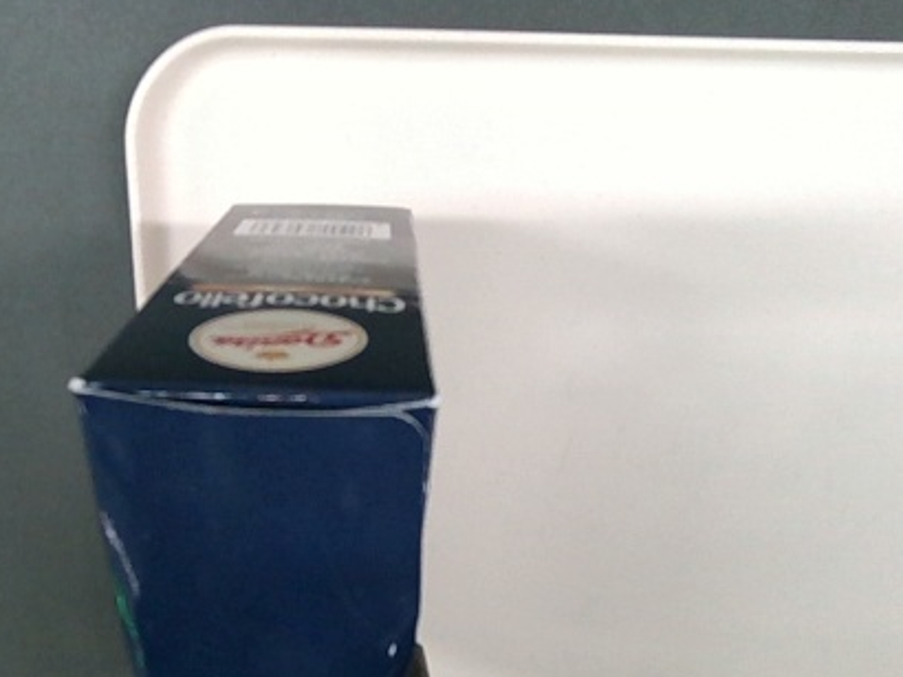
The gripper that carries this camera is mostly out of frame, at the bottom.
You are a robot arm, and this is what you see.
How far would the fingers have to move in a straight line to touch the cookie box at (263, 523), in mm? 81
